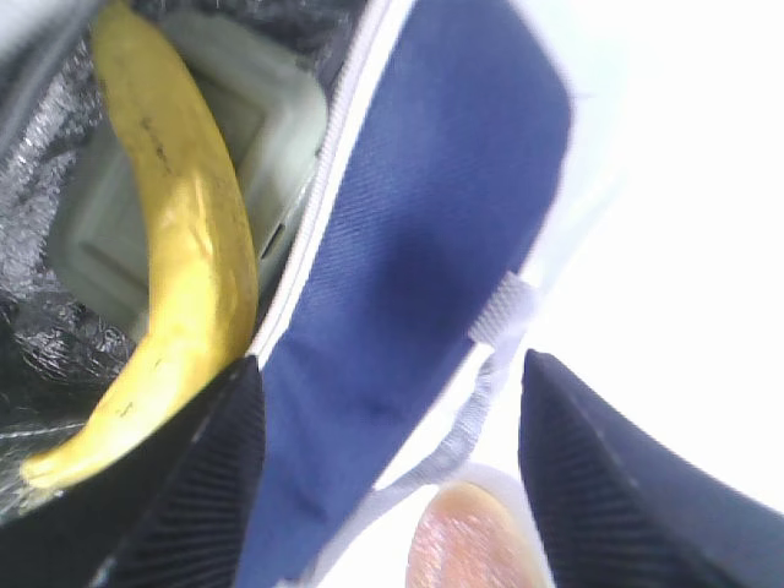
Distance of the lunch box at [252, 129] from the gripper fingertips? 17.9 cm
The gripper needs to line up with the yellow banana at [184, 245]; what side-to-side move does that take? 7.4 cm left
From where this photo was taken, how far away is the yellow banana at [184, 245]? 22.5 cm
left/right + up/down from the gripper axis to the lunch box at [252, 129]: 5.6 cm left / 2.1 cm up
